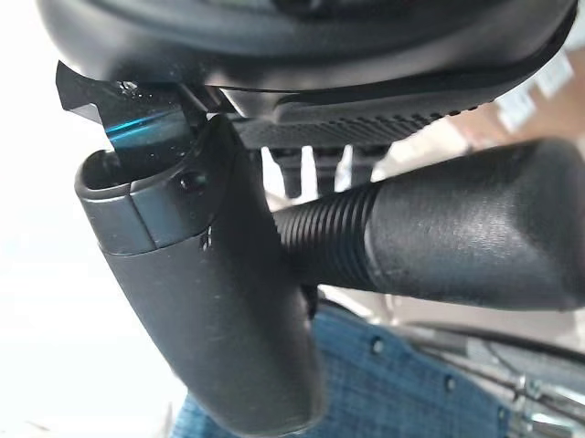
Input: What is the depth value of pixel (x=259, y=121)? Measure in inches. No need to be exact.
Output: 3 inches
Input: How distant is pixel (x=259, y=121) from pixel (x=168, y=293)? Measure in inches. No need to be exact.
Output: 2 inches
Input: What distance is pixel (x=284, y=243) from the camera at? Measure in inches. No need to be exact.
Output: 3 inches
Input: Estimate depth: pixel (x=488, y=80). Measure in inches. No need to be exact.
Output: 2 inches
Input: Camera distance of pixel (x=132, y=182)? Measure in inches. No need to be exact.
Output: 2 inches
